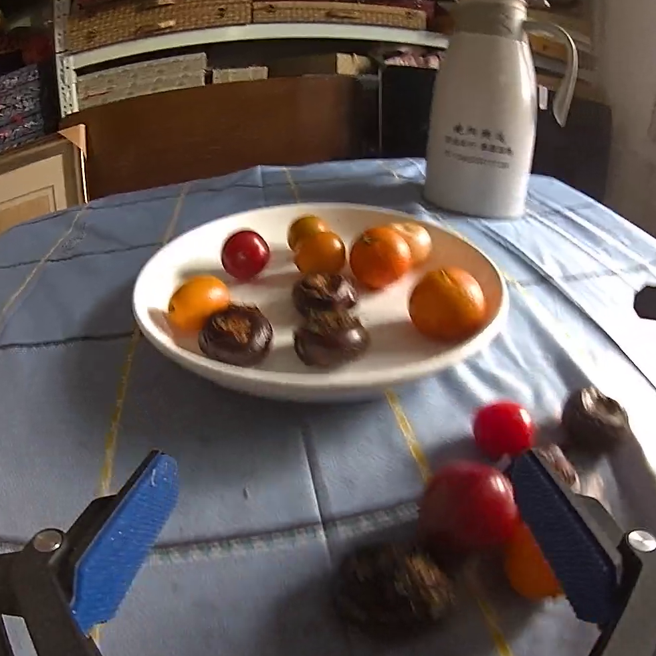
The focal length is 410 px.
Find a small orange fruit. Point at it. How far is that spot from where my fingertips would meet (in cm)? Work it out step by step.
Where the fingertips would meet: at (343, 447), depth ≈ 13.1 cm
Small orange fruit: at (449, 309), depth ≈ 23.2 cm
Forward = object depth − fingertip depth = 23.2 − 13.1 = 10.1 cm
Right of the fingertips ≈ 6.1 cm
Down from the fingertips ≈ -5.3 cm
Total distance = √(forward² + right² + down²) = √(10.1² + 6.1² + (-5.3)²) = 12.9 cm
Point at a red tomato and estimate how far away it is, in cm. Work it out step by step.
Location: (244, 255)
Edge pixels: (227, 271), (261, 237)
Span in pixels = √((261 − 227)² + (271 − 237)²) = 48 px
Actual span ≈ 3.6 cm
Depth = focal length × actual span ÷ span in pixels = 410 × 3.6 ÷ 48 = 30.8 cm
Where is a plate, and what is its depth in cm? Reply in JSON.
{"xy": [400, 354], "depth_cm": 24.2}
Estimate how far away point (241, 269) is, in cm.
29.6
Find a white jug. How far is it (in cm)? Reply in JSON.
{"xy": [482, 125], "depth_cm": 40.9}
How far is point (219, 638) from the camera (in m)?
0.120
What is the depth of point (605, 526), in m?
0.069
